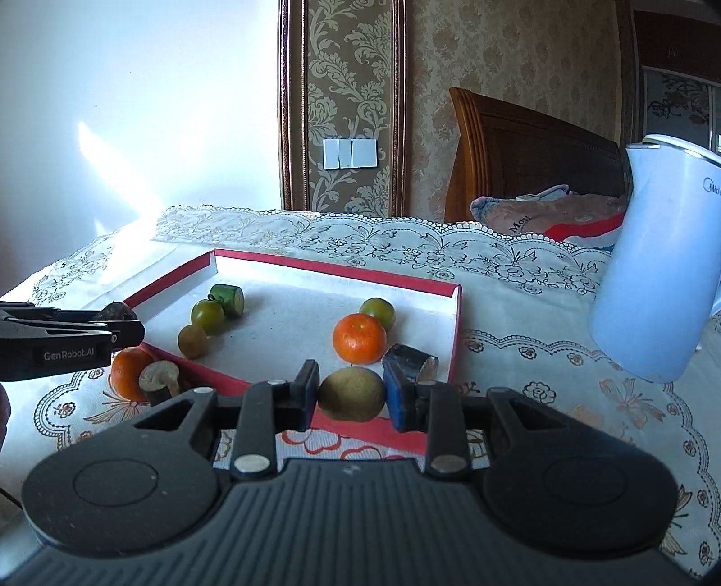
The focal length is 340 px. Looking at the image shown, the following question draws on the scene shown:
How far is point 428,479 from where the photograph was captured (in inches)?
2.06

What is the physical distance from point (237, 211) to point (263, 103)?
1.154 feet

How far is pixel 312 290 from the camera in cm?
38.4

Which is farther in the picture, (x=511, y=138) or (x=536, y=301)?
(x=511, y=138)

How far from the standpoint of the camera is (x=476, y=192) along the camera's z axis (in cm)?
109.0

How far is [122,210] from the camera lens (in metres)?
0.788

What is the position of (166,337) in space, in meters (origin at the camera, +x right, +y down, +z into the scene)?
(-0.187, 0.052, 0.300)

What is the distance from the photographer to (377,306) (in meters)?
0.298

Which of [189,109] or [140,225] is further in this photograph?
[189,109]

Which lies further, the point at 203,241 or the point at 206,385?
the point at 203,241

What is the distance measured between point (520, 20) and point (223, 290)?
166.7 cm

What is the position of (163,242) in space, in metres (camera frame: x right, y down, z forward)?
(-0.339, -0.079, 0.536)

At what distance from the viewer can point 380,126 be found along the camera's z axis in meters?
0.947

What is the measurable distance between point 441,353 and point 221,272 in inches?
11.74

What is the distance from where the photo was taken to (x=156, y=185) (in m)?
0.807

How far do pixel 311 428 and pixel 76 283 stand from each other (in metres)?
0.456

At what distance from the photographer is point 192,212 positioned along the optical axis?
0.704m
